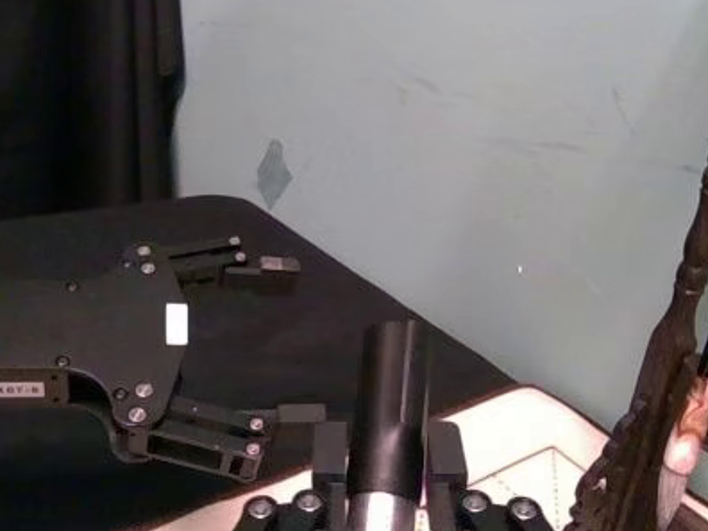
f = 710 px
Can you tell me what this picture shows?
A gripper holds a dark cylindrical object over a white padded surface with stitching, with another black robotic gripper on a black surface to the left, a pale wall behind, and a carved dark wooden piece on the right.
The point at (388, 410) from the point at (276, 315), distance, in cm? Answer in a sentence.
The point at (388, 410) and the point at (276, 315) are 39.7 centimetres apart.
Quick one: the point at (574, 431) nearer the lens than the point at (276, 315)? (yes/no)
yes
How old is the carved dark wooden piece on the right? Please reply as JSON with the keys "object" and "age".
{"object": "carved dark wooden piece", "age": "can't tell from the photo"}
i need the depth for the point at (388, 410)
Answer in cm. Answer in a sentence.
Relative to the camera, the point at (388, 410) sits at a depth of 16.7 centimetres.
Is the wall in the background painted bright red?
No, the wall is a pale bluish-grey.
